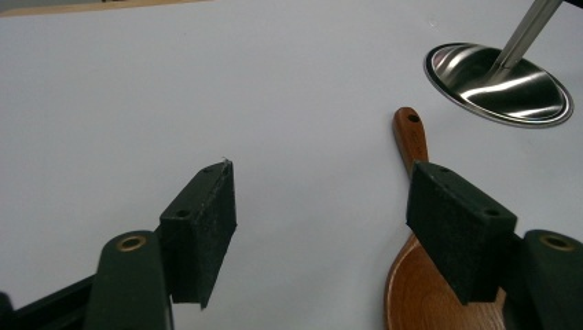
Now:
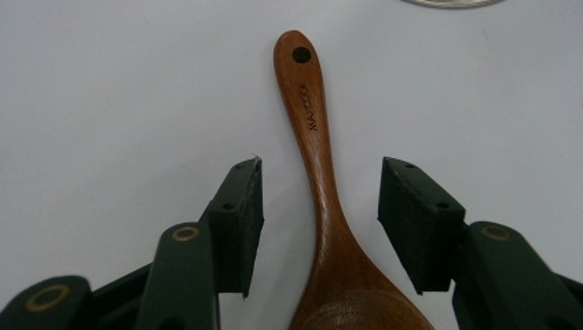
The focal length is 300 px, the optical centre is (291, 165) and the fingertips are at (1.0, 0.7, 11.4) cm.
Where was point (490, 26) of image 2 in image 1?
[533, 139]
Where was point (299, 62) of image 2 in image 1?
[411, 121]
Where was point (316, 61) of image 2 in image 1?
[421, 124]
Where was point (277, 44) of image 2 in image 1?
[396, 112]
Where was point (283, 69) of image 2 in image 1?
[402, 122]
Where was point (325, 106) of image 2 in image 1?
[426, 146]
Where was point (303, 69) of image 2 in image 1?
[414, 125]
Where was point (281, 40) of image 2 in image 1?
[401, 109]
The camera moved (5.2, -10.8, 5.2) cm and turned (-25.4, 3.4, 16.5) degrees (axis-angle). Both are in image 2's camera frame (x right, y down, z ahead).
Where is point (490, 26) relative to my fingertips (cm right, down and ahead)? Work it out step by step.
Match in image 1: (533, 139)
Lens distortion: small
Corrected for the turn = (533, 139) rotated by (25.4, -3.4, -16.5) degrees = (511, -86)
Shift in y = -86 − 26 = -112 px
Pixels from centre = -86 − 165 = -251 px
Depth = (focal length × move down − pixels from centre × move ahead) ÷ shift = (300 × (-10.8) − (-251) × 5.2) ÷ (-112) = (-3240 − (-1305.2)) ÷ (-112) = -1934.8 ÷ (-112) = 17.3 cm
Right of the camera ≈ 11.6 cm
Down from the camera ≈ -8.1 cm
Offset = (right, down, depth) − fingertips = (11.6, -8.1, 17.3) − (1.0, 0.7, 11.4) = (10.6, -8.8, 5.9) cm
Between the fingers? no
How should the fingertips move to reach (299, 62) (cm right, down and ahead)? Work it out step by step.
Match in image 1: (411, 121)
Lens distortion: small
Corrected for the turn = (411, 121) rotated by (25.4, -3.4, -16.5) degrees = (372, -70)
Shift in y = -70 − 62 = -132 px
Pixels from centre = -70 − 165 = -235 px
Depth = (focal length × move down − pixels from centre × move ahead) ÷ shift = (300 × (-10.8) − (-235) × 5.2) ÷ (-132) = (-3240 − (-1222)) ÷ (-132) = -2018 ÷ (-132) = 15.3 cm
Right of the camera = (x − centre x) × depth ÷ focal length = (299 − 291) × 15.3 ÷ 300 = 0.4 cm
Down from the camera = (y − centre y) × depth ÷ focal length = (62 − 165) × 15.3 ÷ 300 = -5.3 cm
Offset = (right, down, depth) − fingertips = (0.4, -5.3, 15.3) − (1.0, 0.7, 11.4) = (-0.6, -6.0, 3.9) cm
Between the fingers? no
